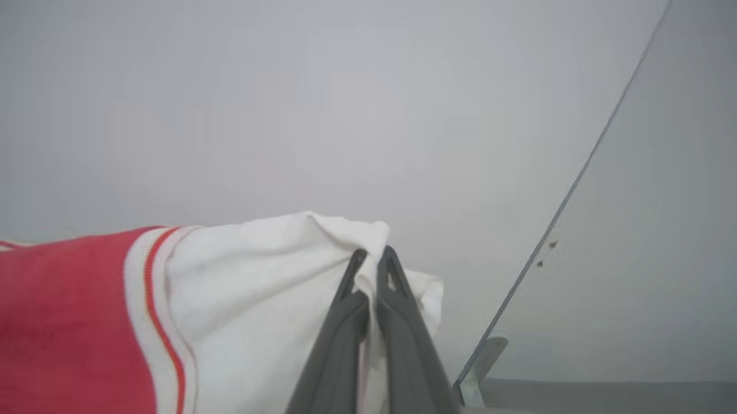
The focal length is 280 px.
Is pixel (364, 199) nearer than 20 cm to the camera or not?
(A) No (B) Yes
(A) No
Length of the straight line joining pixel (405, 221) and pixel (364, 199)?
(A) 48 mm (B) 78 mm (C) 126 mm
(A) 48 mm
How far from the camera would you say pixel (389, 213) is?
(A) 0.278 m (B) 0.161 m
(A) 0.278 m
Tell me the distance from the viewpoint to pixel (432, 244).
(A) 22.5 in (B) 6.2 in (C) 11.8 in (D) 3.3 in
(C) 11.8 in
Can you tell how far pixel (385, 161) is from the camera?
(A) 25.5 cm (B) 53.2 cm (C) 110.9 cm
(A) 25.5 cm
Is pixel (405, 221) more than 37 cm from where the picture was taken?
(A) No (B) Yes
(A) No
